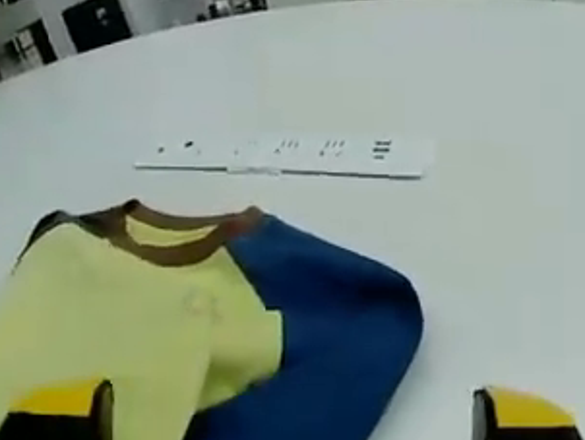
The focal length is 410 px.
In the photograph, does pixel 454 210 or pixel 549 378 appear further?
pixel 454 210

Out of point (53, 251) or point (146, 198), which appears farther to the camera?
point (146, 198)

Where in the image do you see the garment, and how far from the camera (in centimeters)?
[208, 344], 17.6 centimeters

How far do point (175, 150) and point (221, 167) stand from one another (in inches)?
3.25

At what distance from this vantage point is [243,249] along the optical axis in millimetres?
270

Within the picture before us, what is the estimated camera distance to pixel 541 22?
53.1 centimetres

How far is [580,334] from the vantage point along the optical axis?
17.5 centimetres

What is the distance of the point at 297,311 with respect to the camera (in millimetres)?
219

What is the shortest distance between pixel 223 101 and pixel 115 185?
7.01 inches

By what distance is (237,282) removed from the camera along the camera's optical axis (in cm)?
24.9

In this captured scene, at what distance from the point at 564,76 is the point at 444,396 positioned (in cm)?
40.4

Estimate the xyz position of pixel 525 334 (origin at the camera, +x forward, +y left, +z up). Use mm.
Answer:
(186, -124, -62)

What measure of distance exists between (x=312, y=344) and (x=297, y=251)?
2.98 inches

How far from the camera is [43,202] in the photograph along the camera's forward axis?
409mm

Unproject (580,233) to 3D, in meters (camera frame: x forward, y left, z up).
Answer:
(0.222, -0.190, -0.011)

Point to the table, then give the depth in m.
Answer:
(576, 208), 0.238 m

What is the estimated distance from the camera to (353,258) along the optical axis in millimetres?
229

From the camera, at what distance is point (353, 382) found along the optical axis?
16.9 centimetres

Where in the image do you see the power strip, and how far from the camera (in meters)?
(285, 156), 0.364 meters
